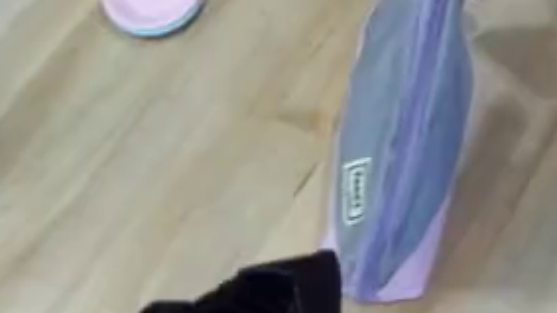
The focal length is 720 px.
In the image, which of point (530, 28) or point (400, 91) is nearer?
point (400, 91)

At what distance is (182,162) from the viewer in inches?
20.60

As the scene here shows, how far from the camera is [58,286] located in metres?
0.495

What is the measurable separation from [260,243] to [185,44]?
175 millimetres

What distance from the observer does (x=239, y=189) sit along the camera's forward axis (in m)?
0.507

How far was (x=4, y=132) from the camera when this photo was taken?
1.825 ft

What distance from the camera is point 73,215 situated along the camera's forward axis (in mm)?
518

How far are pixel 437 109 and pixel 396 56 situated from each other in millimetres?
42

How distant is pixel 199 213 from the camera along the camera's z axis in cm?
50.3

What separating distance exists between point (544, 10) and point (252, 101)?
0.229 m

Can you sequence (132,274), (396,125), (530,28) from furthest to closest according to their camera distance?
(530,28), (132,274), (396,125)

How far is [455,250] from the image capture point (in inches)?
18.28

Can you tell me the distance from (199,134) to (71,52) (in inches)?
5.15

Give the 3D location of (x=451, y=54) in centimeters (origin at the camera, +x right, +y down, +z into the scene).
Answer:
(10.6, -6.2, 43.9)

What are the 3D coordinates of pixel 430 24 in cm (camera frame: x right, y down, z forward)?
(9.2, -7.9, 43.3)

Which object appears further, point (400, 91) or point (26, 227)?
point (26, 227)

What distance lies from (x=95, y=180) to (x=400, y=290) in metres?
0.234

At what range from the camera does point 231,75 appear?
1.802 ft

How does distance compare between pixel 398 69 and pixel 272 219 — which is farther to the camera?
pixel 272 219

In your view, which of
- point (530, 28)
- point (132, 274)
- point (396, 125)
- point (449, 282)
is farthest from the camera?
point (530, 28)

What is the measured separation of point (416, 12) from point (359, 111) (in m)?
0.068

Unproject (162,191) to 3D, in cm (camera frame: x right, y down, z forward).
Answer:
(-8.2, 2.6, 51.5)

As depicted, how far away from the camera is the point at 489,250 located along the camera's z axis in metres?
0.461
